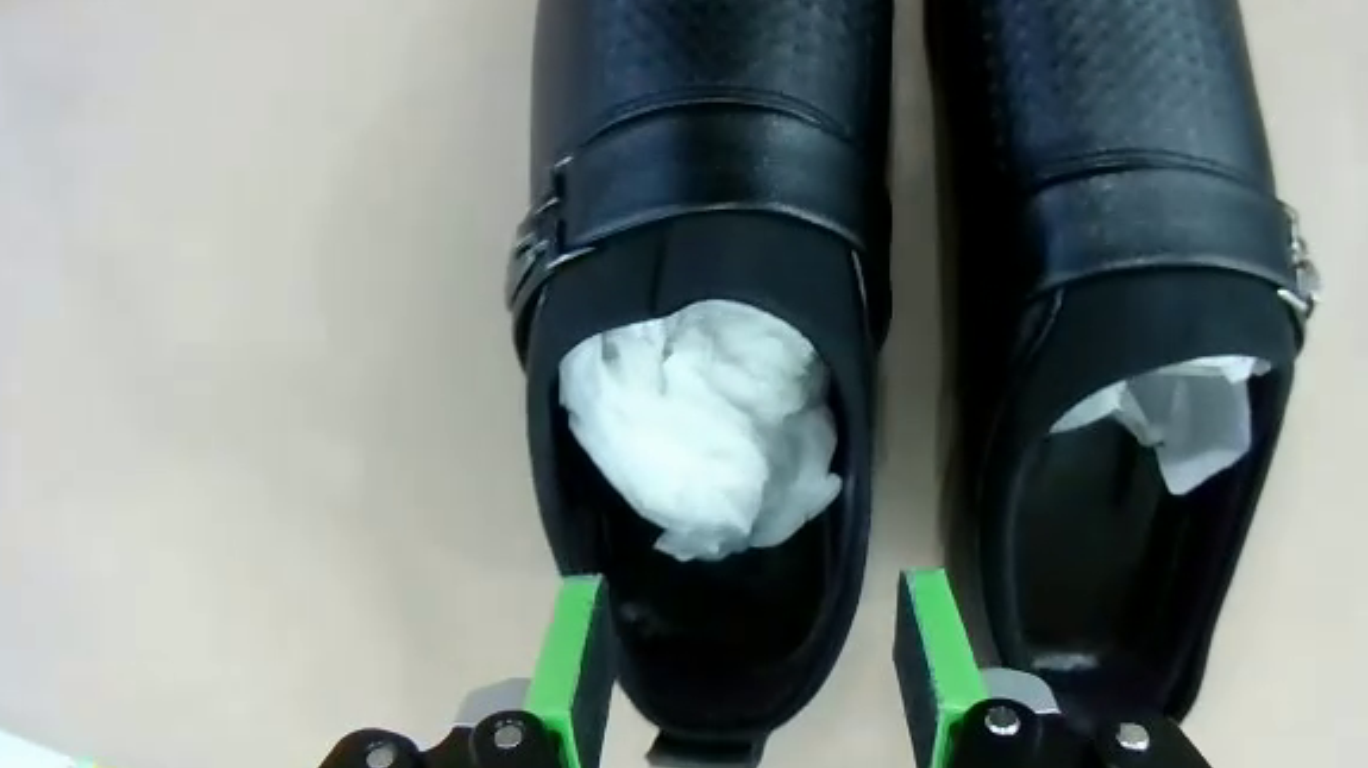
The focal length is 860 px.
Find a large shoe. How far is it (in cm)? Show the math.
Position in the image: (714, 5)
Endpoints: (512, 275), (888, 278)
Size in pixels = √((888 − 512)² + (278 − 275)²) = 376 px
Physical size ≈ 7.4 cm
Distance = focal length × physical size / size in pixels = 860 × 7.4 / 376 = 16.9 cm
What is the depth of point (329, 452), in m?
0.260
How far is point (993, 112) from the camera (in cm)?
17.5
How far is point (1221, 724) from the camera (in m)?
0.289
